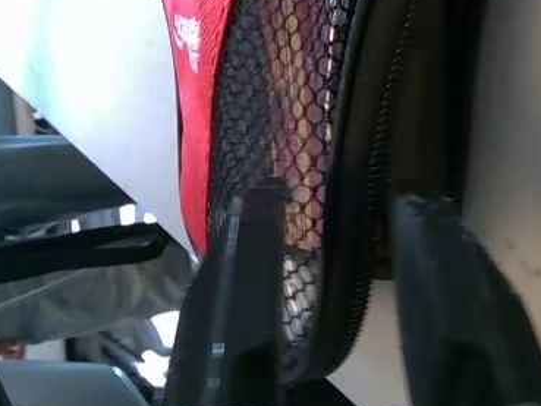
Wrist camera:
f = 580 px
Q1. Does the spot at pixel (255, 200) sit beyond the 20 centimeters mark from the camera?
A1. No

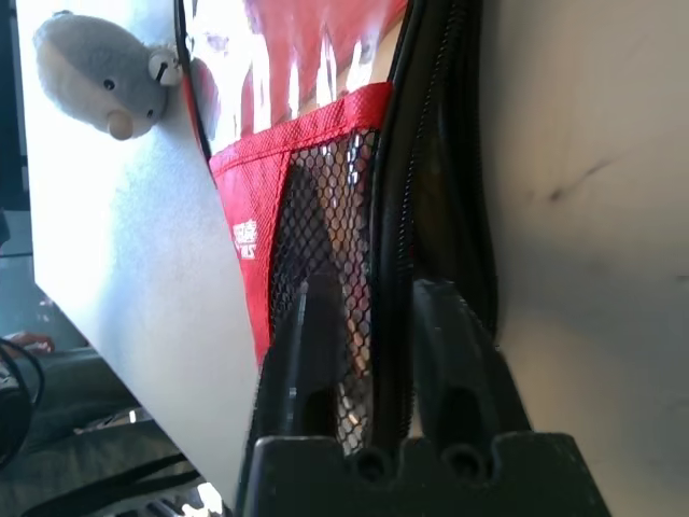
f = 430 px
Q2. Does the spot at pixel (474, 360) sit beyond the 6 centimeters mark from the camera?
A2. Yes

